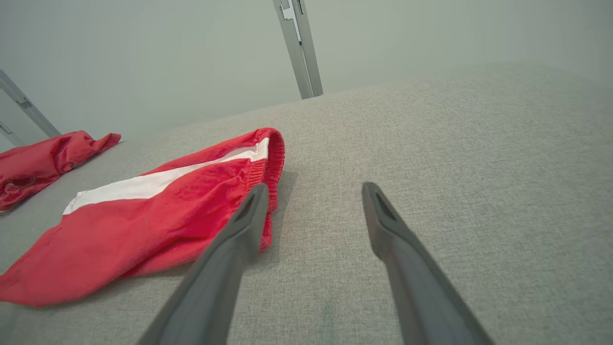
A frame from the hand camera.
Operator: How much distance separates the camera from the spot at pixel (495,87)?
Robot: 30.7 centimeters
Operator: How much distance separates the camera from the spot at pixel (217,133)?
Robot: 39.6 centimeters
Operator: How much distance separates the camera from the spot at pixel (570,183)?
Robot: 17.6 centimeters
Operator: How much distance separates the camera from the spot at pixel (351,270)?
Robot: 16.9 centimeters
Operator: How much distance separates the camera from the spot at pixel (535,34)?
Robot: 60.3 centimeters
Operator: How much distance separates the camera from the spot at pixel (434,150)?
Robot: 23.7 centimeters
